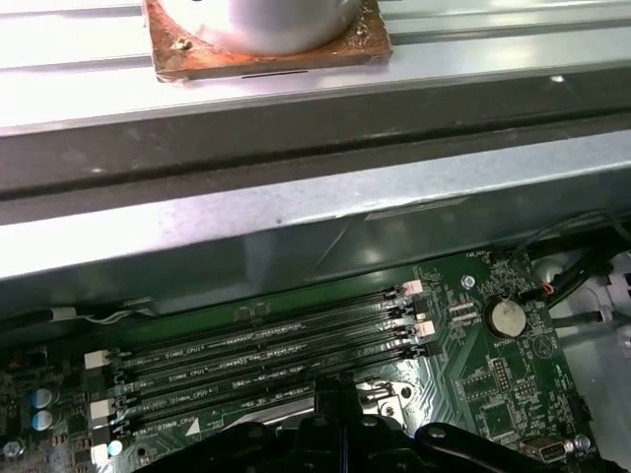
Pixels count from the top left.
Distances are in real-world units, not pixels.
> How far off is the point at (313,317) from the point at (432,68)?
20.0 centimetres
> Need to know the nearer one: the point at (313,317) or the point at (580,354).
The point at (313,317)
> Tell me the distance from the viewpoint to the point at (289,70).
25.9 centimetres
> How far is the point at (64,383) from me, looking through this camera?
17.4 centimetres
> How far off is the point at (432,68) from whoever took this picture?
27.8 centimetres
